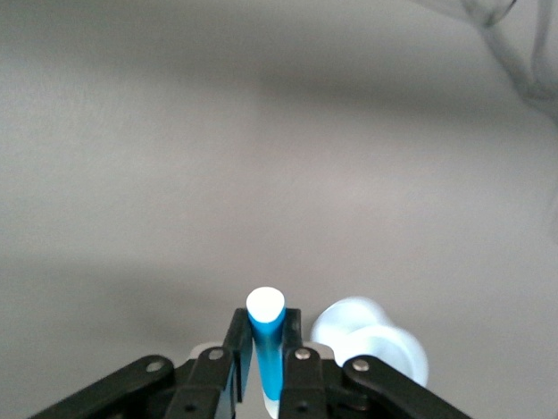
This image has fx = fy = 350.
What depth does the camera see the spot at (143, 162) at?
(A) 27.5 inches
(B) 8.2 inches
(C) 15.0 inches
C
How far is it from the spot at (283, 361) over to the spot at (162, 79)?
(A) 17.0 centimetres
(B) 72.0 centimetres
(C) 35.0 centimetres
C
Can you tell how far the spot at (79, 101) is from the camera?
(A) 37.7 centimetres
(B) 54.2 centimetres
A
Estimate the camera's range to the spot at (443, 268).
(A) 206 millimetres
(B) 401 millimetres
B
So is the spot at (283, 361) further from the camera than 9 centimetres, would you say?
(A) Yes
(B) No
A
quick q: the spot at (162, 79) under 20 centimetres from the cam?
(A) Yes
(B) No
B
